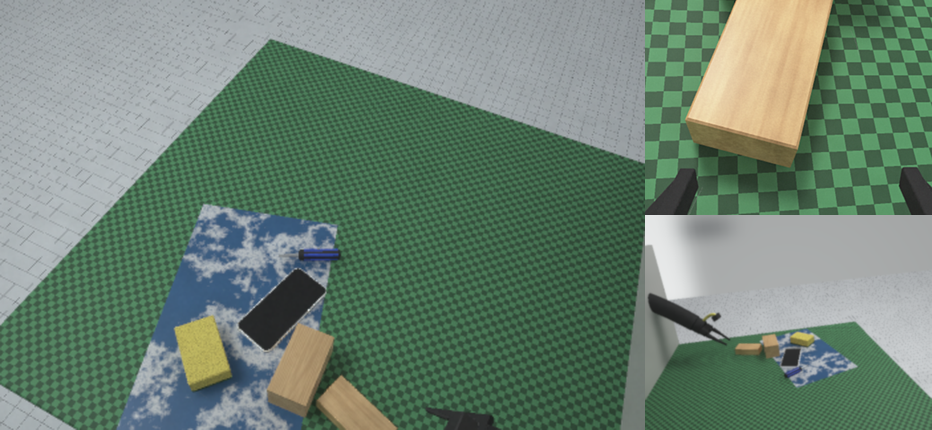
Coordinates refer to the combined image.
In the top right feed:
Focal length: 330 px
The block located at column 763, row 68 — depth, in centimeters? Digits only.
16.9
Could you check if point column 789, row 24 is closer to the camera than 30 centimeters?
yep
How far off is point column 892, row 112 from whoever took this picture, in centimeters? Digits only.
20.2
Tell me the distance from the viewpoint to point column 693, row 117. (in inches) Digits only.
6.0
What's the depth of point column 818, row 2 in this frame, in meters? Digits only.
0.195
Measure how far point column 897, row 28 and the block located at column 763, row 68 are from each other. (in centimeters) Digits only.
11.8
